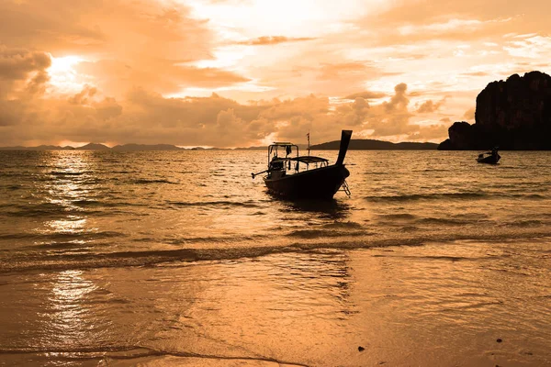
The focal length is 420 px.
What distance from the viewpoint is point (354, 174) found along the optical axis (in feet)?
199

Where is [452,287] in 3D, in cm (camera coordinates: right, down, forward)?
(341, 201, 816)

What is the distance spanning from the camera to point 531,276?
9008mm

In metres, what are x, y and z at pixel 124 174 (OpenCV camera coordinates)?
(-19.89, -1.15, 55.78)

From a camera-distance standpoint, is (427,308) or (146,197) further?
(146,197)

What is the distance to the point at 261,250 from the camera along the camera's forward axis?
12.4 m

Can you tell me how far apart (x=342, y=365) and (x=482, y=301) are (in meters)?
3.68

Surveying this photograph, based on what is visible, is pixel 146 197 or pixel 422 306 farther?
pixel 146 197

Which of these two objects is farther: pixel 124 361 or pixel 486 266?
pixel 486 266

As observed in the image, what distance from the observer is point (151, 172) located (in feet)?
202

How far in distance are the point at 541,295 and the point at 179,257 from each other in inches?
332

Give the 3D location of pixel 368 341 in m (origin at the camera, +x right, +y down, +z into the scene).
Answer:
(1.24, 2.11, 5.64)

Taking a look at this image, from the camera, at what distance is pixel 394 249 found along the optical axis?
40.7 feet

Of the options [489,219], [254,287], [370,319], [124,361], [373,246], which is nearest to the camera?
[124,361]

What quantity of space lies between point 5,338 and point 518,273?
381 inches

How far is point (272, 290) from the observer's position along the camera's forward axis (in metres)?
8.06

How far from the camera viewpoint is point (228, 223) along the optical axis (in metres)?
18.4

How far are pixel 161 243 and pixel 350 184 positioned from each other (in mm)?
31277

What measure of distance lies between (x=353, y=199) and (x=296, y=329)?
78.0 feet

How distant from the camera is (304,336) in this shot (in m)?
5.80

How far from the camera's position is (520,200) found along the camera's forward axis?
27.3 m

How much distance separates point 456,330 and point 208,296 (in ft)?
13.6

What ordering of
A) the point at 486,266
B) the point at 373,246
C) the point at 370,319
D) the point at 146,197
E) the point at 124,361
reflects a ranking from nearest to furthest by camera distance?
the point at 124,361
the point at 370,319
the point at 486,266
the point at 373,246
the point at 146,197
